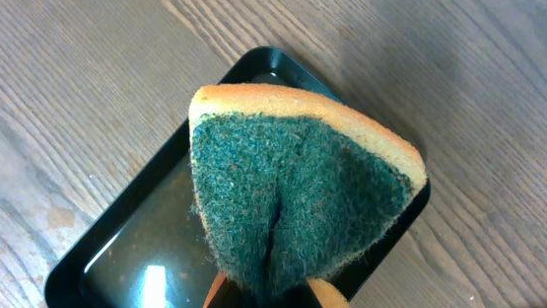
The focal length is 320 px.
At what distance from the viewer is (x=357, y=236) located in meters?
0.070

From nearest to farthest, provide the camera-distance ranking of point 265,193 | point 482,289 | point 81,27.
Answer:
point 265,193 < point 482,289 < point 81,27

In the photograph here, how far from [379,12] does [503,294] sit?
0.282m

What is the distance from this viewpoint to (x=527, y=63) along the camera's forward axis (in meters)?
0.311

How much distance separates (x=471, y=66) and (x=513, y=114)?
5.9cm

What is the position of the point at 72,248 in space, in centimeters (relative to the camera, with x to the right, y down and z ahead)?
(-15.6, 7.3, 24.1)

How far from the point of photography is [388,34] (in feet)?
1.027

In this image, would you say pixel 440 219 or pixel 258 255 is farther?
pixel 440 219

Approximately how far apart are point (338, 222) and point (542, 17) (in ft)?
1.243

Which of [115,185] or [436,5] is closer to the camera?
[115,185]

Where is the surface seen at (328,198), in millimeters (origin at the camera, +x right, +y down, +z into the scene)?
(12, 10, 70)

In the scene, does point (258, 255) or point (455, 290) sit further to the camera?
point (455, 290)

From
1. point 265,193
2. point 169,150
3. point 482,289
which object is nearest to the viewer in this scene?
point 265,193

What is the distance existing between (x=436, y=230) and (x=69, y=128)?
0.351 metres

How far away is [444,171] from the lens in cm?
29.6

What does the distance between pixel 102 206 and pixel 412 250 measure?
284 millimetres

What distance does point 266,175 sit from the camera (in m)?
0.071

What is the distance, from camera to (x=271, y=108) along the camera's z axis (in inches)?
2.72

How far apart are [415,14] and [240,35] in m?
0.171

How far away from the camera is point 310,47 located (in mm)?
310

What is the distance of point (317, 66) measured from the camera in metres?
0.307

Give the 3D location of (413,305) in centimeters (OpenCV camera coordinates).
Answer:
(12.3, 13.3, 28.0)

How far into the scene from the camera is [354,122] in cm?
6.9
